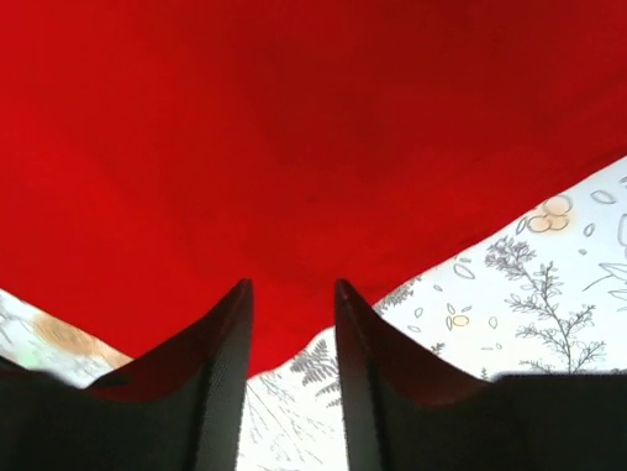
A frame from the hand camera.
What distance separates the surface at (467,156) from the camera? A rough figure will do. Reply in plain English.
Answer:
The surface at (467,156) sits 16 cm from the camera.
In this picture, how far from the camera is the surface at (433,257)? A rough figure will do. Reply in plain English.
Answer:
The camera's distance to the surface at (433,257) comes out to 20 cm.
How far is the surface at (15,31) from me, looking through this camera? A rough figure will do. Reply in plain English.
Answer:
The surface at (15,31) sits 15 cm from the camera.
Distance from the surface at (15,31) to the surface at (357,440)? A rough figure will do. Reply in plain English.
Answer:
In the real scene, the surface at (357,440) and the surface at (15,31) are separated by 16 cm, point to point.
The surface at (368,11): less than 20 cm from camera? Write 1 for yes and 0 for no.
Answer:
1
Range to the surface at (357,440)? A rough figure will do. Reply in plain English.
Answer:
The surface at (357,440) sits 9 cm from the camera.
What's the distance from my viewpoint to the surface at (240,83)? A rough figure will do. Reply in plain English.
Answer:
By my estimate, the surface at (240,83) is 15 cm from the camera.
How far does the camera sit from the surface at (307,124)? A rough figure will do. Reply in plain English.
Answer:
Seen from the camera, the surface at (307,124) lies at a depth of 16 cm.
